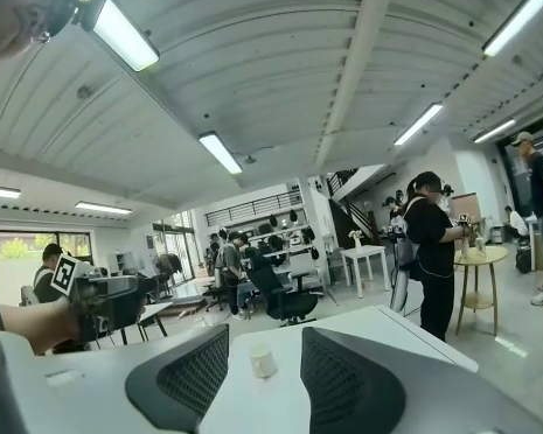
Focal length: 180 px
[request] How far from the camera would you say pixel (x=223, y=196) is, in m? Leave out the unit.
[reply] 4.21
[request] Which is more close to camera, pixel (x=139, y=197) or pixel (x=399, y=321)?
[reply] pixel (x=399, y=321)
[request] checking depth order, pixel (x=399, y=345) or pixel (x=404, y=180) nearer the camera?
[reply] pixel (x=399, y=345)
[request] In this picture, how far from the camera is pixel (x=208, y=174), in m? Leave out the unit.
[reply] 3.42
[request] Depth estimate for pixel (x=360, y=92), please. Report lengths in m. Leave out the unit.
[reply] 2.00
